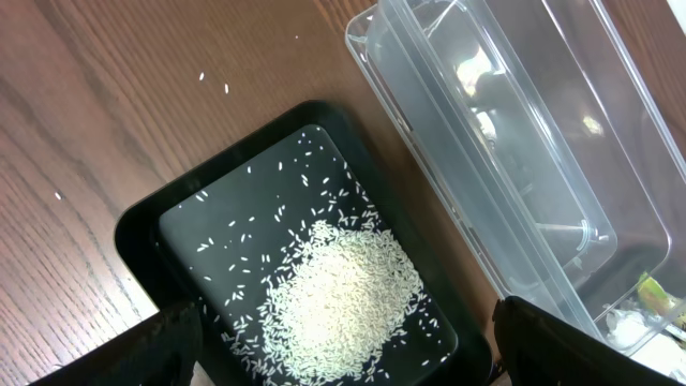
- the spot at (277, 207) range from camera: 11in.
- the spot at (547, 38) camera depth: 11in.
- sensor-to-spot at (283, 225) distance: 11in.
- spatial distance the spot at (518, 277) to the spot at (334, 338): 7in.
